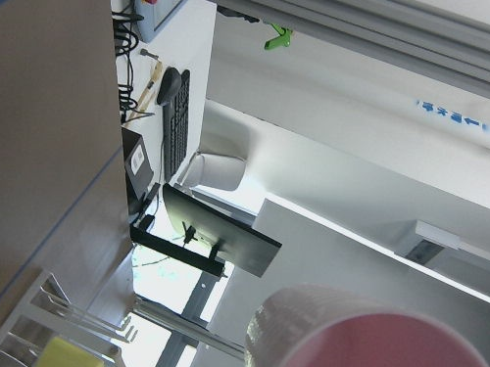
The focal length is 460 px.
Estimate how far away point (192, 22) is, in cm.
122.3
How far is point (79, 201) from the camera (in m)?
0.761
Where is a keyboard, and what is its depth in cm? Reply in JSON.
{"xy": [176, 110], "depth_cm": 134.1}
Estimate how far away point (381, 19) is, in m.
0.442
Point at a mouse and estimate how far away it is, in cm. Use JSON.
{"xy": [172, 80], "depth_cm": 118.7}
